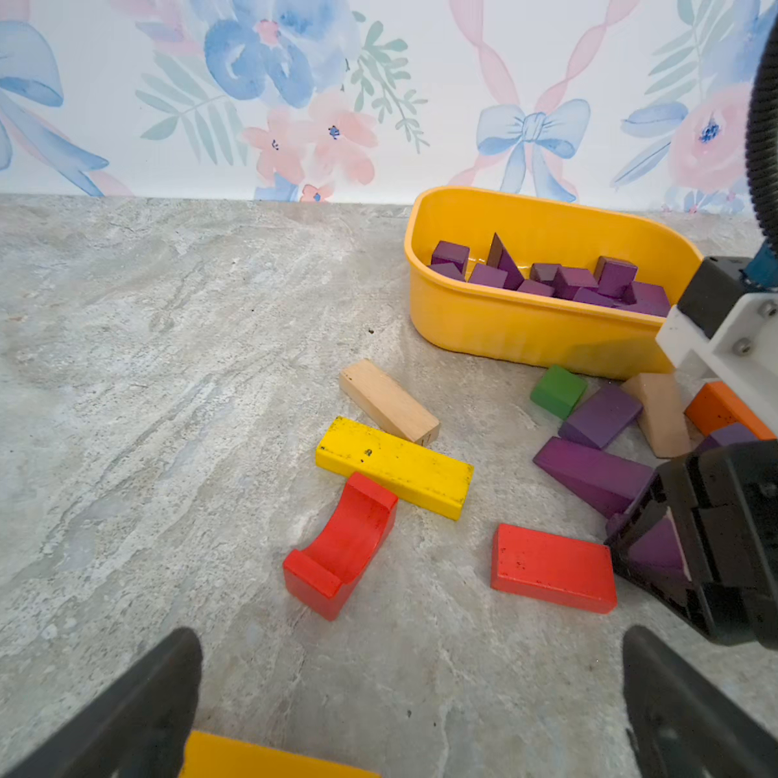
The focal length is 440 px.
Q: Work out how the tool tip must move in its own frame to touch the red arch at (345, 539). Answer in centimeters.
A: 3.4 left, 7.3 down and 10.4 forward
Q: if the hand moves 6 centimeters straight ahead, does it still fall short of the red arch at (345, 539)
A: yes
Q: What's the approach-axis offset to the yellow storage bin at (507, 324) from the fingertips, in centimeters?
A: 23.7
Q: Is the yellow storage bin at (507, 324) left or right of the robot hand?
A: right
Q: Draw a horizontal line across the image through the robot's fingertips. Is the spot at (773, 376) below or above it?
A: above
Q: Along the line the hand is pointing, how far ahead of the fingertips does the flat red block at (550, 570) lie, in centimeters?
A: 9.7
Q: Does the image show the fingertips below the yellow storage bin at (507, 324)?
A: yes
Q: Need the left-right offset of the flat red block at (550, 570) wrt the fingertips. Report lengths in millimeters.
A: 69 right
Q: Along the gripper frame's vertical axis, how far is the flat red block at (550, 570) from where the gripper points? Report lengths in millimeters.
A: 86 down
